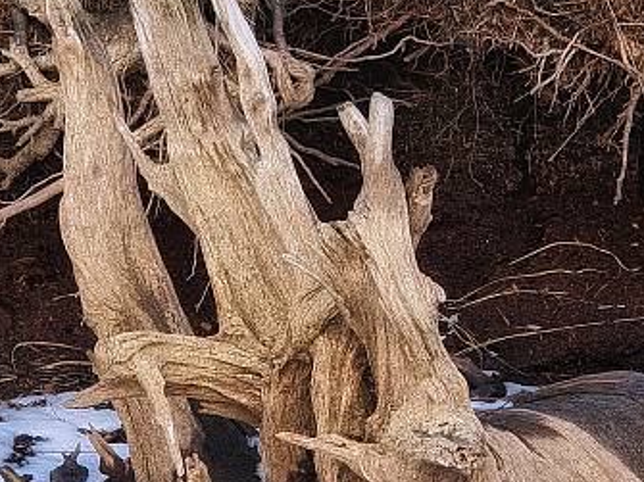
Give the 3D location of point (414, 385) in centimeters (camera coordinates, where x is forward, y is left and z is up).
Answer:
(313, -19, -30)

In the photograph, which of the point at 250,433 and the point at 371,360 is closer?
the point at 371,360

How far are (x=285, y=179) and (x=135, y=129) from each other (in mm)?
2506

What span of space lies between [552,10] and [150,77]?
2.73m

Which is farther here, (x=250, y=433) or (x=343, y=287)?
(x=250, y=433)

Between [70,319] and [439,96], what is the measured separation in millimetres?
1826

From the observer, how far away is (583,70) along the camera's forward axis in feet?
19.8

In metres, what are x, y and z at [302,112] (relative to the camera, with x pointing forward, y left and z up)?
(6.23, 0.08, 0.54)

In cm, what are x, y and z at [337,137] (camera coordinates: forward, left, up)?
(654, -7, 46)

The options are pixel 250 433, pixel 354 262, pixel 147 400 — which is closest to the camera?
pixel 354 262

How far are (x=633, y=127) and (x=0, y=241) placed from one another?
2.73 metres

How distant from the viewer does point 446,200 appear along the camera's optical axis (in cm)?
634

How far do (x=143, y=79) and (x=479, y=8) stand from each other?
139cm

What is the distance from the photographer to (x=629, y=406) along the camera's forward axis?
387 cm

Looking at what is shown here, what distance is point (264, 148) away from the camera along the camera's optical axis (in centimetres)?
340

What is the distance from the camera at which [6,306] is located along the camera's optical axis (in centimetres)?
587

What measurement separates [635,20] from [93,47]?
262cm

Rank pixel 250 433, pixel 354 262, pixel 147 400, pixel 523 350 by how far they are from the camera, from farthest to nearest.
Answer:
1. pixel 523 350
2. pixel 250 433
3. pixel 147 400
4. pixel 354 262

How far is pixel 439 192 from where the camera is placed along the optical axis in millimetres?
6386

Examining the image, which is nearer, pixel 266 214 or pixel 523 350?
pixel 266 214

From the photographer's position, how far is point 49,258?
20.2 feet

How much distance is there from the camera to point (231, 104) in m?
3.54

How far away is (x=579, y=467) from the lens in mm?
3529
